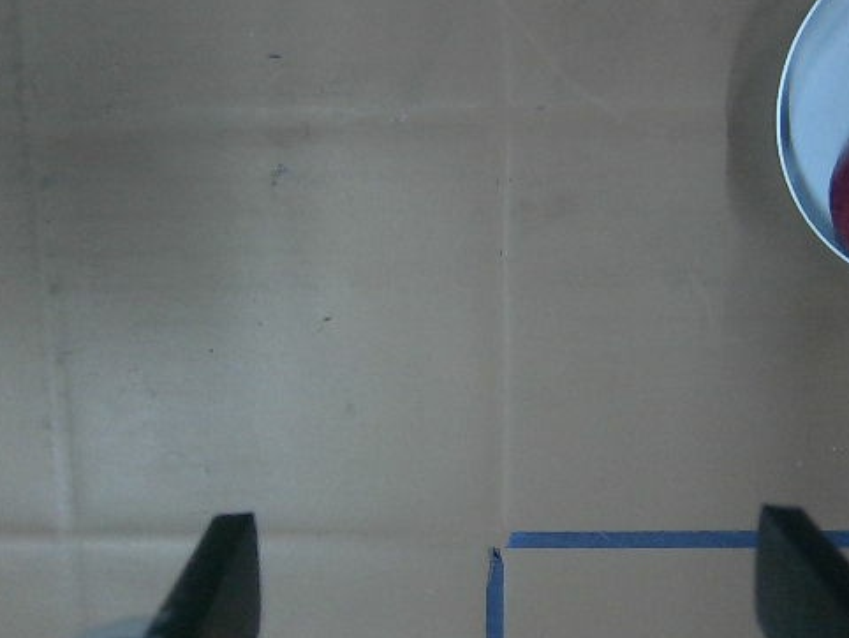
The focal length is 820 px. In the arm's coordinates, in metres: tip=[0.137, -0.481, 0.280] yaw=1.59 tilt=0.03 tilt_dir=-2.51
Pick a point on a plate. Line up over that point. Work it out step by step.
Plate: at (818, 110)
Going straight down, the gripper lands at: (477, 301)
Gap right in the picture: about 0.176 m
Gap up in the picture: about 0.097 m
Picture right, in the arm's axes = (cos(yaw), sin(yaw)) = (cos(1.59), sin(1.59)) = (-0.019, 1.000)
Picture up, in the arm's axes = (-sin(yaw), cos(yaw)) = (-1.000, -0.019)
Move = gap right * picture right + gap up * picture up = 0.176 * (-0.019, 1.000) + 0.097 * (-1.000, -0.019) = (-0.100, 0.174) m
New position = tip + move = (0.137, -0.481) + (-0.100, 0.174) = (0.037, -0.307) m
Length of the move = sqrt((-0.100)^2 + 0.174^2) = 0.201 m
Already lined up (within 0.02 m)? 0.201 >= 0.02, so no
